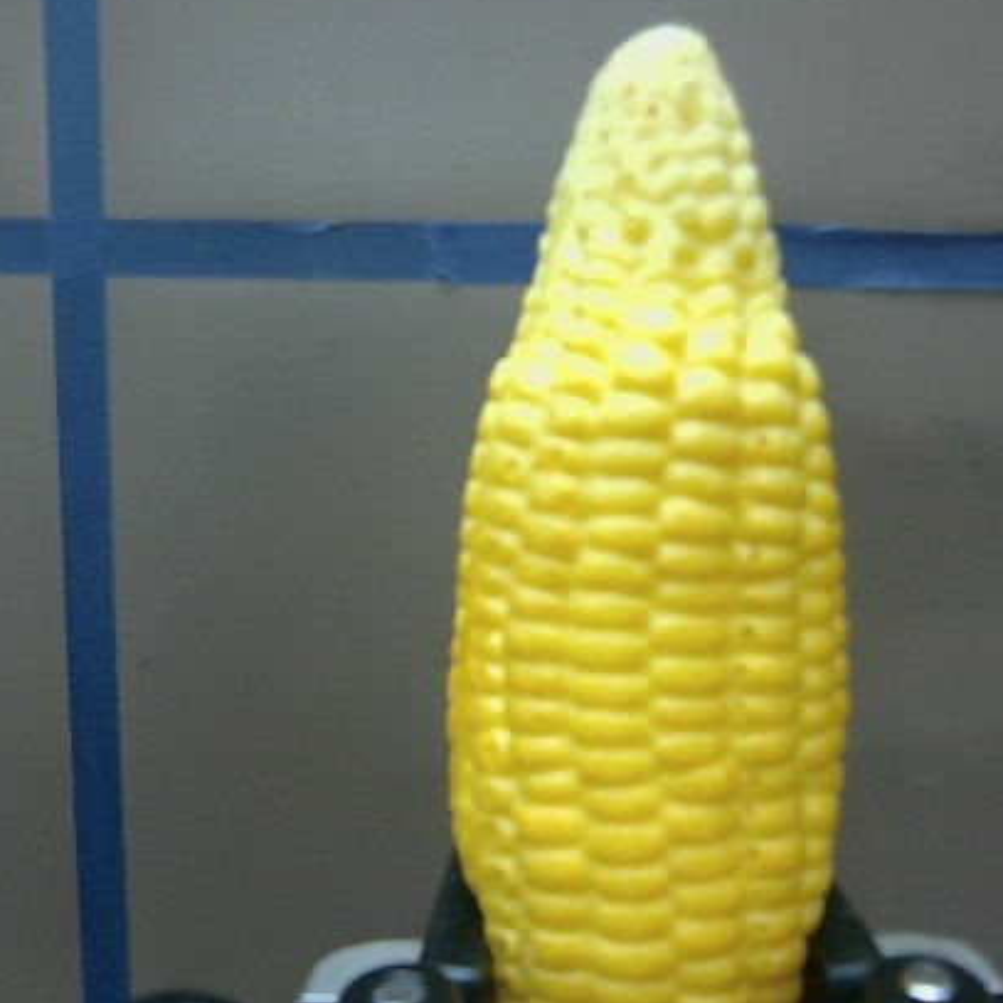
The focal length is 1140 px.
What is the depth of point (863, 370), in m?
0.185
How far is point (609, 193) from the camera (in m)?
0.113
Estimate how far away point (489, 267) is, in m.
0.189
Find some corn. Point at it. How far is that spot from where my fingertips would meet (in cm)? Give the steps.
Where the fingertips would meet: at (624, 889), depth ~ 16.0 cm
Corn: at (646, 683), depth ~ 11.0 cm
Ahead = object depth - fingertip depth = 11.0 - 16.0 = -5.0 cm
Right of the fingertips ~ -0.2 cm
Down from the fingertips ~ -3.8 cm
Distance = sqrt(ahead**2 + right**2 + down**2) = sqrt((-5.0)**2 + (-0.2)**2 + (-3.8)**2) = 6.3 cm
